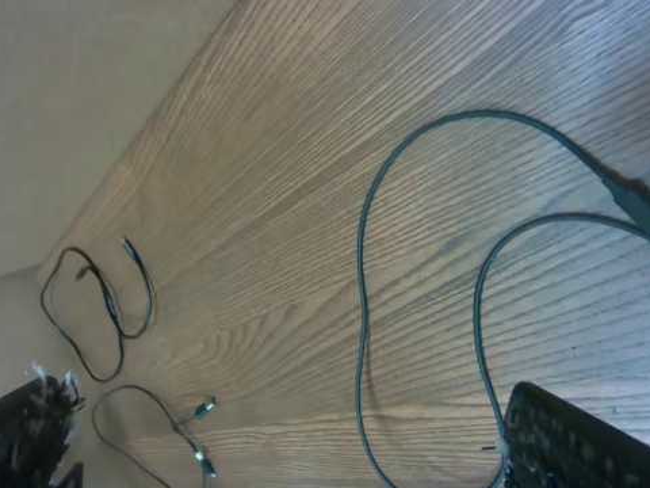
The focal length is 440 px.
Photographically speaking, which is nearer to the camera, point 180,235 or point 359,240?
point 359,240

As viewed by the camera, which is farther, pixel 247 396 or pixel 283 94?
pixel 247 396

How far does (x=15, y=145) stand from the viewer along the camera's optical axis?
16.01 inches

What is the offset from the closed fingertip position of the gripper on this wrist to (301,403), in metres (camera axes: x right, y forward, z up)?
(-0.019, 0.378, -0.137)

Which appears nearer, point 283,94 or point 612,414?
point 612,414

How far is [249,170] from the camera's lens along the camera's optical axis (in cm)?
41.9

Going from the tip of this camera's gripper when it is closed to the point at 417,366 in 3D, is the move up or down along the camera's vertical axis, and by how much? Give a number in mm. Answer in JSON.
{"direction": "down", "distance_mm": 68}

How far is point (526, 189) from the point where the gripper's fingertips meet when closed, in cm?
24.2

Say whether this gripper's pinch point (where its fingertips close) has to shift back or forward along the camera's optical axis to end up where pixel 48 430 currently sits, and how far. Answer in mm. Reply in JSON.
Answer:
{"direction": "back", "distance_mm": 17}

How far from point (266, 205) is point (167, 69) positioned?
0.539ft

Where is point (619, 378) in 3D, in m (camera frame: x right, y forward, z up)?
(0.183, 0.286, -0.084)

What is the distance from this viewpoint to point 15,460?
0.07 metres

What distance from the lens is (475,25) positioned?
0.899ft

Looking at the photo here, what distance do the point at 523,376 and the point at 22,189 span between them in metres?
0.55

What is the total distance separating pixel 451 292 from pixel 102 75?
13.68 inches

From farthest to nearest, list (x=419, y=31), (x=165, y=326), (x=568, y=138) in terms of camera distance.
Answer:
(x=165, y=326) > (x=419, y=31) > (x=568, y=138)

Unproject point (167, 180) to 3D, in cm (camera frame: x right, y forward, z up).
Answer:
(-18.4, 50.0, 7.4)

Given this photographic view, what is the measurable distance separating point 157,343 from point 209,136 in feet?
1.11

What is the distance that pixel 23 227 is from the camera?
604 millimetres

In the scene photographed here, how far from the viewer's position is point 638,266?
26.3cm

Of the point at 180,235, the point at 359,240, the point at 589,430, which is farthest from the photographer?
the point at 180,235

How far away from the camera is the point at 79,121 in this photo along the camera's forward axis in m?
0.42

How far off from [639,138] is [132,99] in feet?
1.39

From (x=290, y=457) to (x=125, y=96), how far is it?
43.7 centimetres

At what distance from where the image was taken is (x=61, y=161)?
48.1 cm

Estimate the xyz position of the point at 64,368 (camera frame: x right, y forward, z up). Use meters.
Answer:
(-0.526, 0.847, -0.250)

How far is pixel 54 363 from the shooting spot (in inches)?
32.99
